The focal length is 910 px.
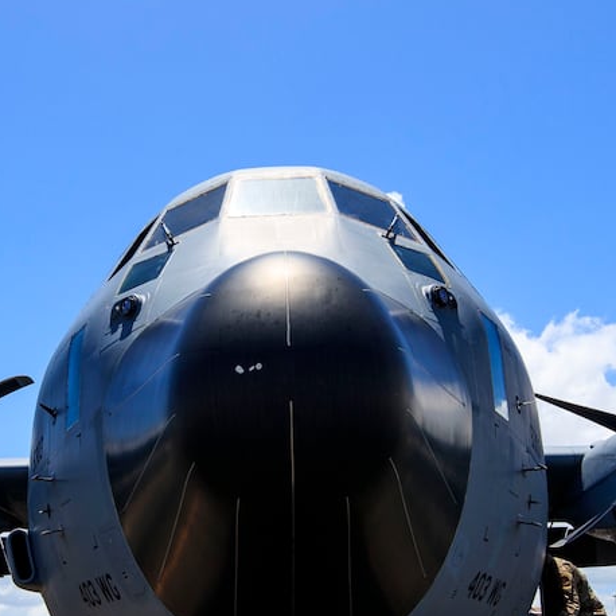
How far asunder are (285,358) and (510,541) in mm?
2481

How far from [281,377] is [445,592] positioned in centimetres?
177

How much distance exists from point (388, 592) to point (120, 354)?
2.08 metres

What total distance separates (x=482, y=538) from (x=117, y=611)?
2.20 m

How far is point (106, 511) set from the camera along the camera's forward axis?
5.05m

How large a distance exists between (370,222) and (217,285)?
245 centimetres

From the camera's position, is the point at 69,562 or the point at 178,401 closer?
the point at 178,401

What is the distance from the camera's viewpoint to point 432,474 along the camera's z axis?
4.58 meters

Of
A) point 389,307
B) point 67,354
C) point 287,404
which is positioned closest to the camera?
point 287,404

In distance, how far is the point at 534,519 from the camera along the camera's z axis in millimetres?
6335

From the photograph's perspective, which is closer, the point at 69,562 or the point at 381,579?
the point at 381,579

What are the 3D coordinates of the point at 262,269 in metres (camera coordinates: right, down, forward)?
(-0.23, -0.19, 4.74)

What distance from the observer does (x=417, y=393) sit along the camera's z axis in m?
4.50

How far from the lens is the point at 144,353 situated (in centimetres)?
497

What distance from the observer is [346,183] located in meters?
7.57

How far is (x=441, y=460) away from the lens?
4671 millimetres

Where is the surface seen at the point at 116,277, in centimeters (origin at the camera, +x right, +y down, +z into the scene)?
(-147, -22, 708)

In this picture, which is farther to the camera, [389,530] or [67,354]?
[67,354]

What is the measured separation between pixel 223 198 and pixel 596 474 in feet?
24.4

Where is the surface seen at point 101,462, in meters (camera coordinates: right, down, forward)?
(-1.17, 0.87, 5.12)

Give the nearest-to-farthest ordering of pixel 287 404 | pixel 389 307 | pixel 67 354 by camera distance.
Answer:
pixel 287 404, pixel 389 307, pixel 67 354

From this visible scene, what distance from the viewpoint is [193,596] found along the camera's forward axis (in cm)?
450

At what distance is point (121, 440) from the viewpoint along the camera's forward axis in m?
4.83
